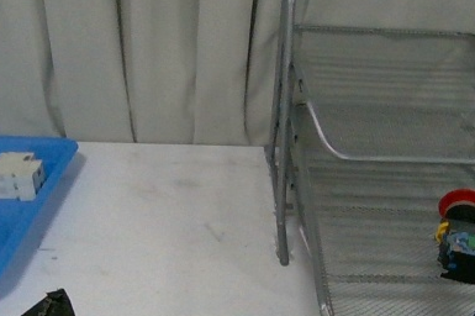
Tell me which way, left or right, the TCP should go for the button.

The answer is right.

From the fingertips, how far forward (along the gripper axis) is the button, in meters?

0.220 metres along the approach axis.

